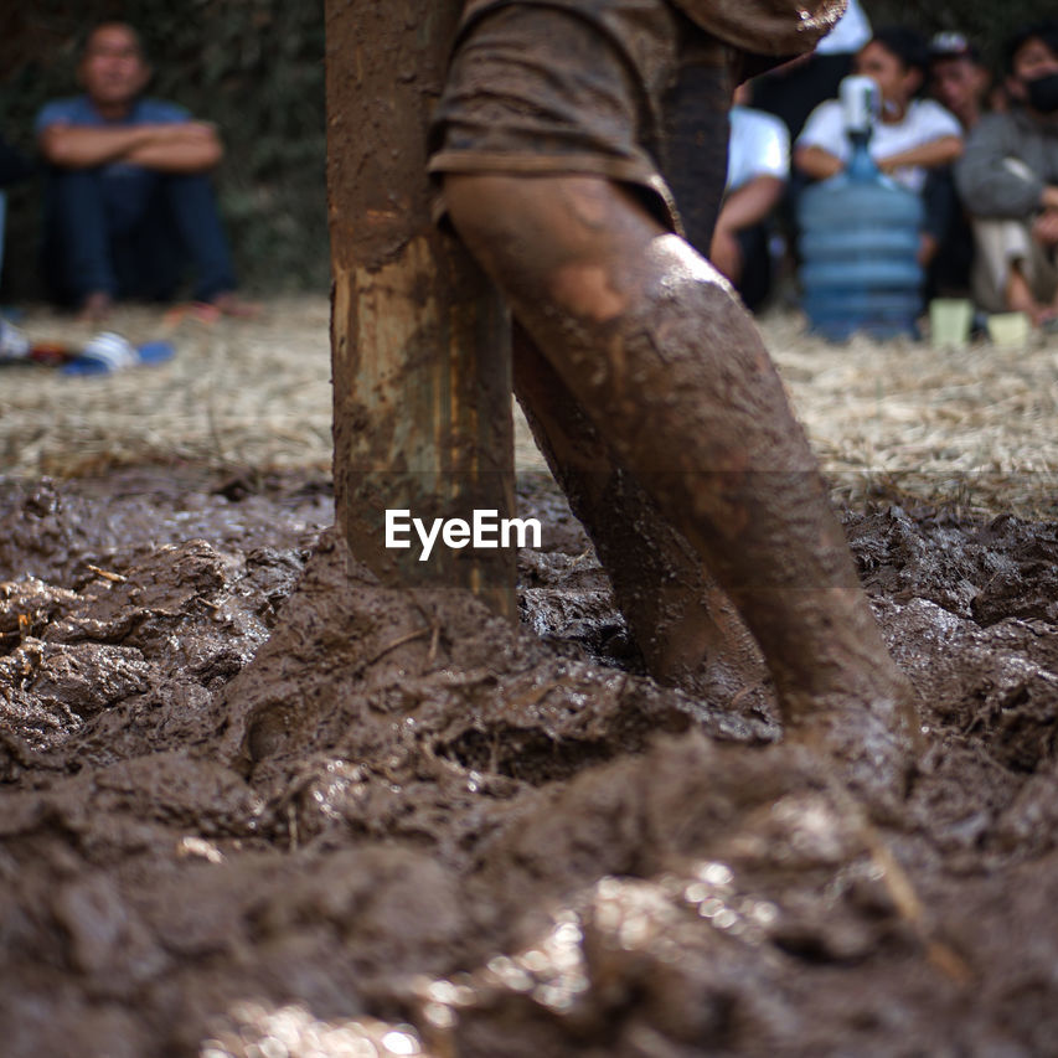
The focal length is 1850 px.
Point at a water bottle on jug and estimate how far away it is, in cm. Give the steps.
Position in the image: (858, 238)
Opposite edges: (856, 77), (862, 331)
Apparent span = √((862 - 856)² + (331 - 77)²) = 254 px
Physical span ≈ 66.5 cm
Depth = focal length · physical span / apparent span = 1850 · 66.5 / 254 = 484.4 cm
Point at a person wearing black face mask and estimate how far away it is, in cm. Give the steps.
Position in the image: (1051, 187)
Opposite edges: (1051, 20), (1054, 328)
Apparent span = √((1054 - 1051)² + (328 - 20)²) = 308 px
Physical span ≈ 79.9 cm
Depth = focal length · physical span / apparent span = 1850 · 79.9 / 308 = 479.9 cm
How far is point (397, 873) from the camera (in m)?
2.069
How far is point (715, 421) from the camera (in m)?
2.171
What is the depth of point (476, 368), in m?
2.294
